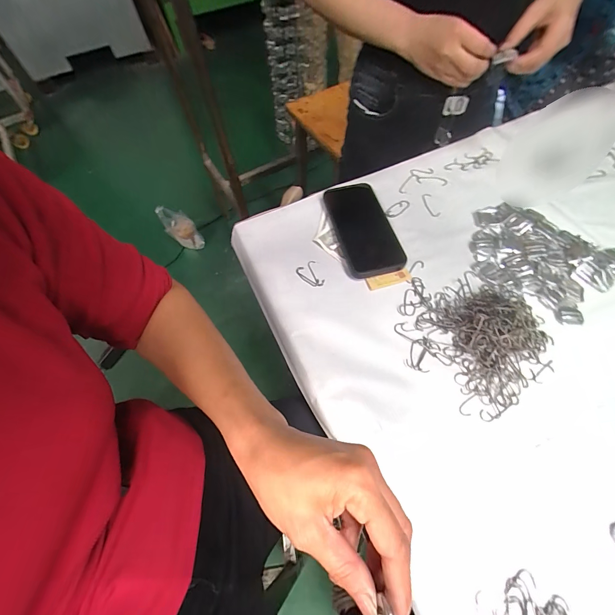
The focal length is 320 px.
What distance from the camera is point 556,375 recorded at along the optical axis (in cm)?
37.3

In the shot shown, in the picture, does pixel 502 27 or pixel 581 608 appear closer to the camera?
pixel 581 608

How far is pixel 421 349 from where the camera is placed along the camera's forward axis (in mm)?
392

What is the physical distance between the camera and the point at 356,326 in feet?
1.327

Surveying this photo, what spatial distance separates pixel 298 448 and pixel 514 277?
0.392 meters

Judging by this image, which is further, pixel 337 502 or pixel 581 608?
pixel 581 608

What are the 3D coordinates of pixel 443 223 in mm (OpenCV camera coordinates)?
(212, -130, 497)

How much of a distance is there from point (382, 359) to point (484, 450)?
5.50 inches

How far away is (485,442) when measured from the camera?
341mm

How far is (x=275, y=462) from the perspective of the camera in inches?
7.64

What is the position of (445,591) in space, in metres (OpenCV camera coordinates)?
(0.123, 0.253, 0.282)

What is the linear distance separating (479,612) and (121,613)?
0.958ft

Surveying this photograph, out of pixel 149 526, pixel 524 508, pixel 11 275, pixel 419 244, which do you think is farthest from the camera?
pixel 419 244

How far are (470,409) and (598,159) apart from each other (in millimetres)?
550

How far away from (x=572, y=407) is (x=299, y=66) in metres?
1.724

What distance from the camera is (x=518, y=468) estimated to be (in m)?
0.328

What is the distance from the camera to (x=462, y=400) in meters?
0.361

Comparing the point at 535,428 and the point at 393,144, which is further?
the point at 393,144

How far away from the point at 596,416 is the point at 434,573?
24.5 centimetres

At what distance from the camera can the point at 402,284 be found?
17.25 inches

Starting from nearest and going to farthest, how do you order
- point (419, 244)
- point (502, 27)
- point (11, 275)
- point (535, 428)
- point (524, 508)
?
1. point (11, 275)
2. point (524, 508)
3. point (535, 428)
4. point (419, 244)
5. point (502, 27)

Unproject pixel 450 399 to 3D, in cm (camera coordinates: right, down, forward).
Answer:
(16.2, 10.5, 36.1)

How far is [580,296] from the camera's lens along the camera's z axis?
1.373ft
